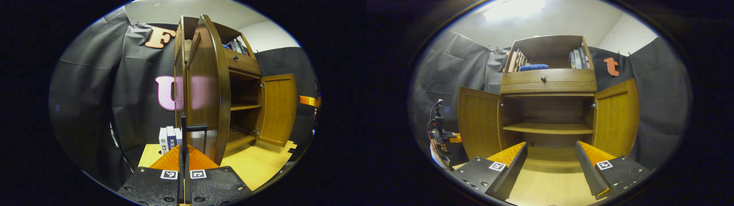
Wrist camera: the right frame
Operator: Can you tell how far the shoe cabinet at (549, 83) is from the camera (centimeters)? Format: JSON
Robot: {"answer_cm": 45.9}
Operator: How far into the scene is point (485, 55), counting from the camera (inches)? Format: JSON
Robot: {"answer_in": 28.3}
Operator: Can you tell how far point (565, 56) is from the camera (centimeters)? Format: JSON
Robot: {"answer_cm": 84.1}
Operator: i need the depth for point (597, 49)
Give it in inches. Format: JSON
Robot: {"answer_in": 34.2}
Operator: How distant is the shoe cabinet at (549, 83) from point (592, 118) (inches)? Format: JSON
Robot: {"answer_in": 13.7}
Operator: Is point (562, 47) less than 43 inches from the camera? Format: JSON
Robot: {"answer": true}
